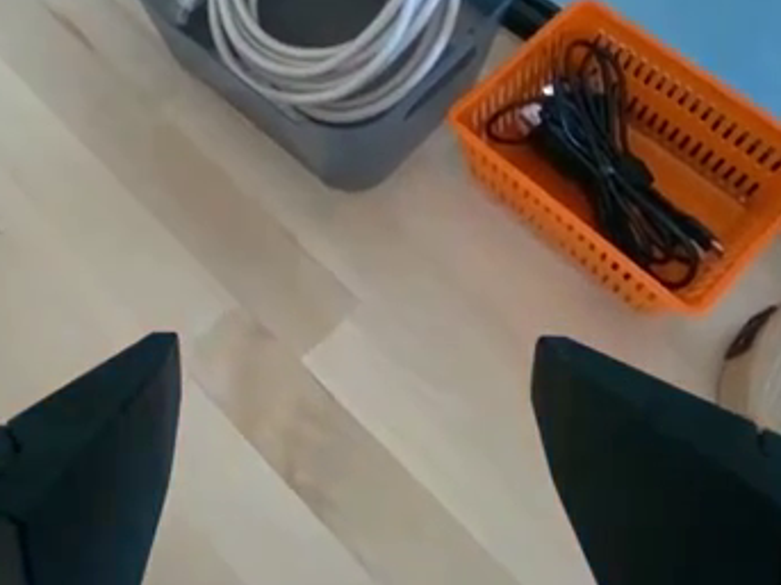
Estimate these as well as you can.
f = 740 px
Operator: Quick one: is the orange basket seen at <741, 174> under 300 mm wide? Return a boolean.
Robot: true
